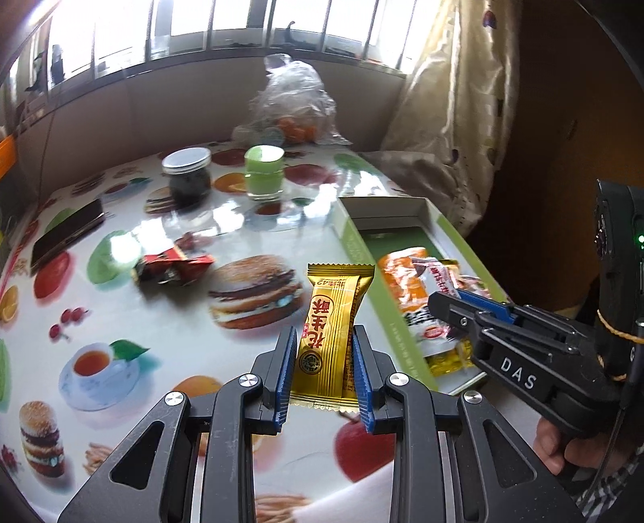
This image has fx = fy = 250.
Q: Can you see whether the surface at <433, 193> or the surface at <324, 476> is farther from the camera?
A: the surface at <433, 193>
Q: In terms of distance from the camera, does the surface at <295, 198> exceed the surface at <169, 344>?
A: yep
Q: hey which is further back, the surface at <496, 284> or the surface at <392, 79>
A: the surface at <392, 79>
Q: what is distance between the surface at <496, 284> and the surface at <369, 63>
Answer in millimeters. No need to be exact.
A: 664 millimeters
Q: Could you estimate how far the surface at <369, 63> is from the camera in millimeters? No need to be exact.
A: 508 millimeters
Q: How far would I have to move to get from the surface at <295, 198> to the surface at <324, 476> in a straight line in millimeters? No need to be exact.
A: 329 millimeters
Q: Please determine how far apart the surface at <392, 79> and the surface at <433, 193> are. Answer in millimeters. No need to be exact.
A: 385 millimeters
